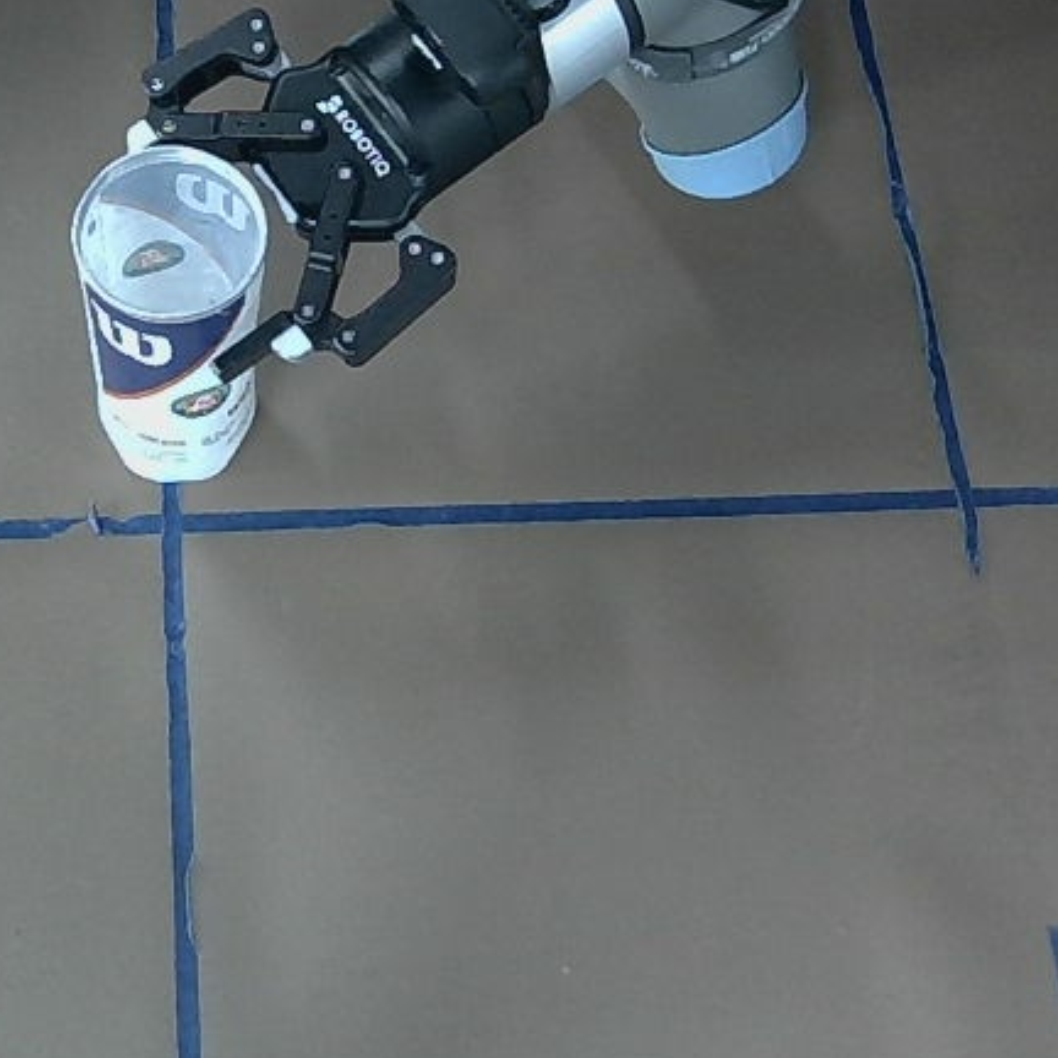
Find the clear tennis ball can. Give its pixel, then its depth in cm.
(172, 241), 75.6 cm
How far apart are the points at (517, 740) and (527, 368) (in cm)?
19.2
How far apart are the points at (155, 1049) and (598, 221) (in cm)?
47.1
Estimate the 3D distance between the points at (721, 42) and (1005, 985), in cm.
44.0
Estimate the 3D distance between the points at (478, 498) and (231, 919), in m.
0.23
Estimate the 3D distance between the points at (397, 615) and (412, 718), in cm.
5.1
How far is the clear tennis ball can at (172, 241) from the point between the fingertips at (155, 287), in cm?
6.8
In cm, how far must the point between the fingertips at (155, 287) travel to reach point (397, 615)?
23.2
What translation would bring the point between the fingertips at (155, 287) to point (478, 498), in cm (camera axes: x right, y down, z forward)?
15.0, 10.2, 15.6
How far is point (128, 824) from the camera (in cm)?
77.7
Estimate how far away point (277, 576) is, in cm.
82.2
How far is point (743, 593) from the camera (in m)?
0.84
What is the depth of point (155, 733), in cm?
79.3
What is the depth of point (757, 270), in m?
0.91
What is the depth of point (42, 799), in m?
0.78
